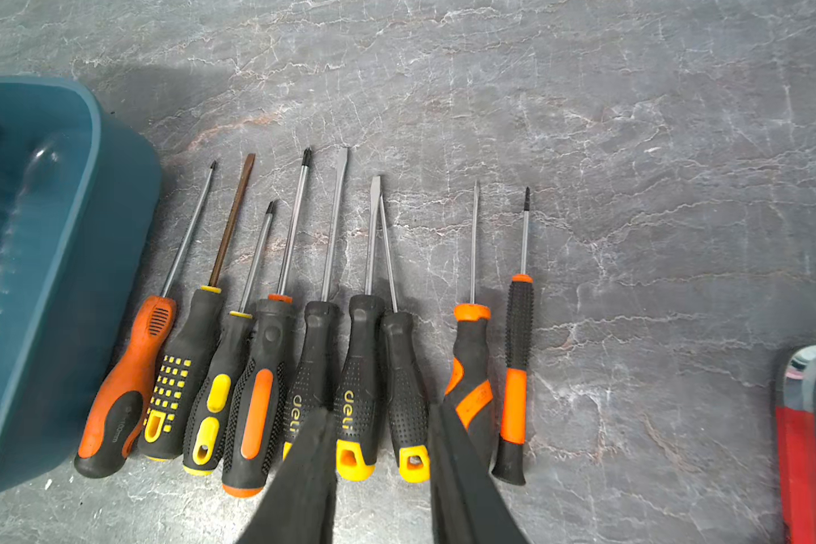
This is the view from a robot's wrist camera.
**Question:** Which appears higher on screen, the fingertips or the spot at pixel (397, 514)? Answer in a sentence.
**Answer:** In the photo, the fingertips appear higher than the spot at pixel (397, 514).

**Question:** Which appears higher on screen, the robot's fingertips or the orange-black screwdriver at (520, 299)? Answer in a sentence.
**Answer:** The orange-black screwdriver at (520, 299) is higher in the picture.

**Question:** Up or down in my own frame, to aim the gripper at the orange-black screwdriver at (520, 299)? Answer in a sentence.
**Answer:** Move down.

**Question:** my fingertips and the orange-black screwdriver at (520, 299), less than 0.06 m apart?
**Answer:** No.

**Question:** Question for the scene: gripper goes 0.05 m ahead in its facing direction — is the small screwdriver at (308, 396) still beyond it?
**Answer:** Yes.

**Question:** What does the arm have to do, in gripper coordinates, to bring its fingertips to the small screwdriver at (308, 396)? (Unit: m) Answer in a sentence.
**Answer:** You'd move 0.039 m to the left, 0.082 m down and 0.081 m forward.

